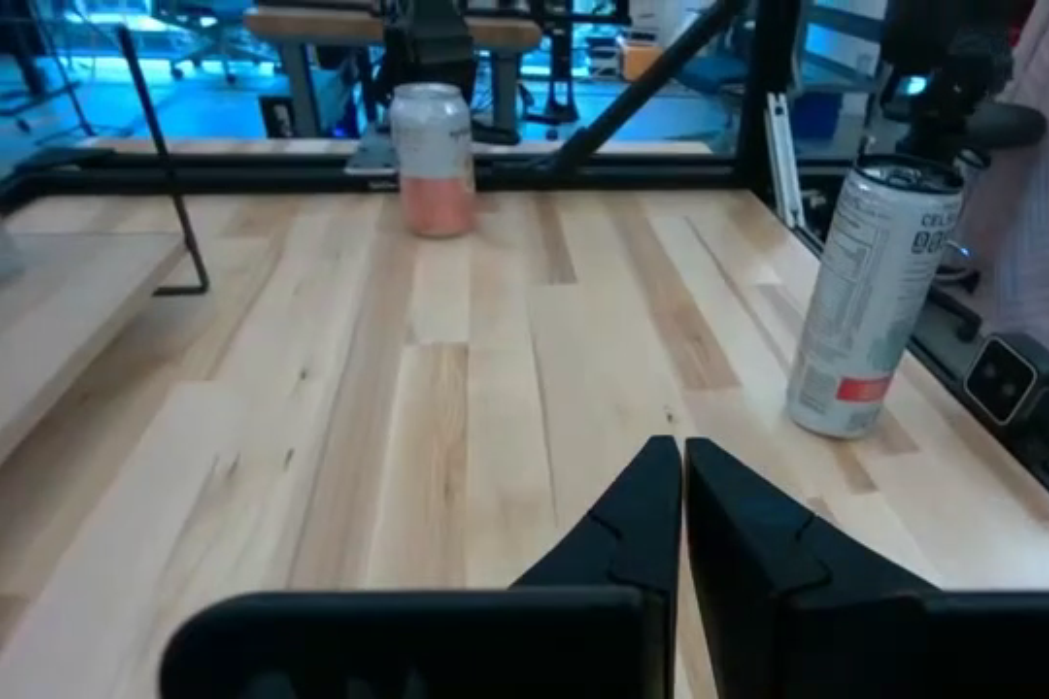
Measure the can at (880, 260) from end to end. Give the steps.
Actual size: about 15.7 cm
Endpoints: (822, 434), (914, 159)
Size in pixels = sqrt((914 - 822)^2 + (434 - 159)^2) = 290 px
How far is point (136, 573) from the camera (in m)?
0.268
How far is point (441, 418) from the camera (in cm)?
36.4
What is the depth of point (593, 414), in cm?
37.8
